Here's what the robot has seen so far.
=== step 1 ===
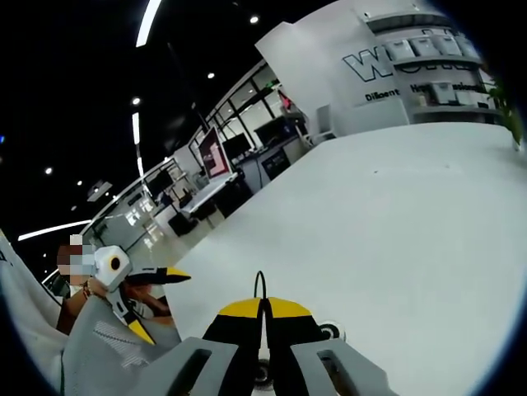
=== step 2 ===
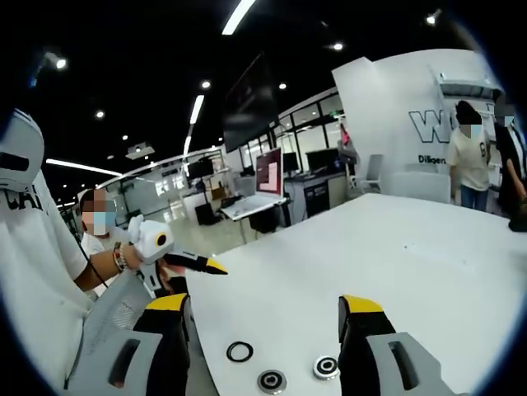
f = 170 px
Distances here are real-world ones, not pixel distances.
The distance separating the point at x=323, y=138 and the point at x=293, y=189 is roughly 209 cm.
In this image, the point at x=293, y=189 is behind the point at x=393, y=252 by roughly 189 cm.
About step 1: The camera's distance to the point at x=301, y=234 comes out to 35 cm.
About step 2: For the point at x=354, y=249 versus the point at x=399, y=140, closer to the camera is the point at x=354, y=249.
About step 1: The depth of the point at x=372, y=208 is 30 cm.
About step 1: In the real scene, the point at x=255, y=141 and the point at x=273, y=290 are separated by 427 cm, point to point.
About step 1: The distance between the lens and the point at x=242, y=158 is 274 cm.
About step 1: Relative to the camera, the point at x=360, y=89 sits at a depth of 161 cm.
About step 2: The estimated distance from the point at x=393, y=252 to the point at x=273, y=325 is 39 cm.
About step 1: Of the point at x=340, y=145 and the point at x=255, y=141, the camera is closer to the point at x=340, y=145.
